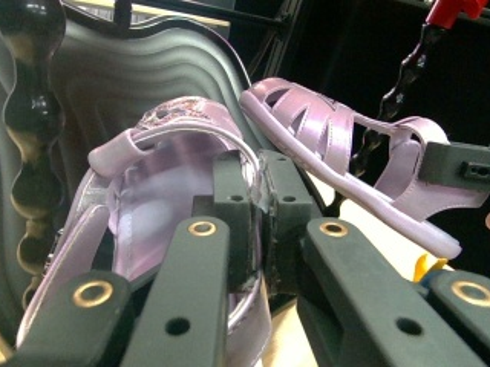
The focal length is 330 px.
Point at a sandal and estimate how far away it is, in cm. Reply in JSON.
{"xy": [305, 123], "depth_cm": 20.0}
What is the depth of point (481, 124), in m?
1.030
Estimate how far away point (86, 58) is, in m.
0.274
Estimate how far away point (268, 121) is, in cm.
20.5
